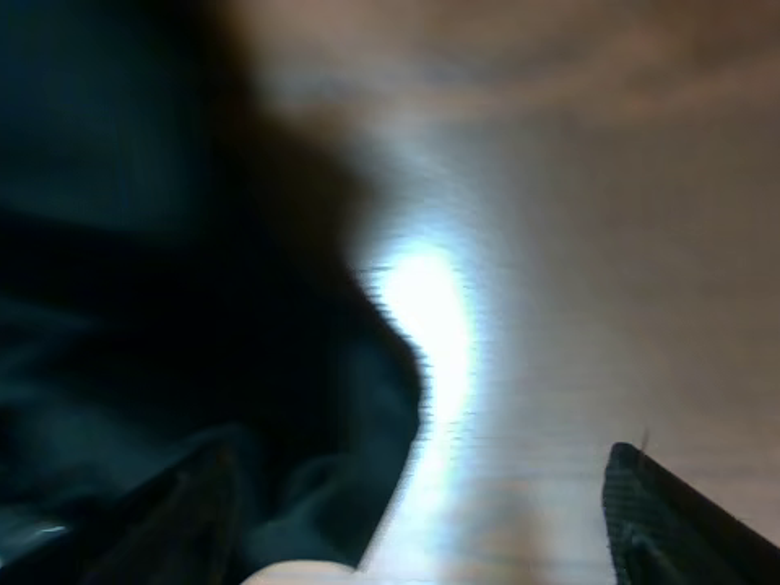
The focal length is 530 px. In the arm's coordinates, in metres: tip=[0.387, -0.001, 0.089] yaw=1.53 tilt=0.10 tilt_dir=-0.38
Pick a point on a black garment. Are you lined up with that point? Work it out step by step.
Black garment: at (122, 330)
Where the gripper would land: (430, 241)
Error right in the picture ≈ -0.105 m
Error up in the picture ≈ -0.024 m
Picture right, in the arm's axes = (cos(yaw), sin(yaw)) = (cos(1.53), sin(1.53)) = (0.041, 0.999)
Picture up, in the arm's axes = (-sin(yaw), cos(yaw)) = (-0.999, 0.041)
Move = error right × picture right + error up × picture up = -0.105 × (0.041, 0.999) + (-0.024) × (-0.999, 0.041) = (0.020, -0.106) m
New position = tip + move = (0.387, -0.001) + (0.020, -0.106) = (0.407, -0.107) m
Length of the move = √(0.020² + (-0.106)²) = 0.108 m
Lined up (within 0.02 m)? 0.108 ≥ 0.02, so no
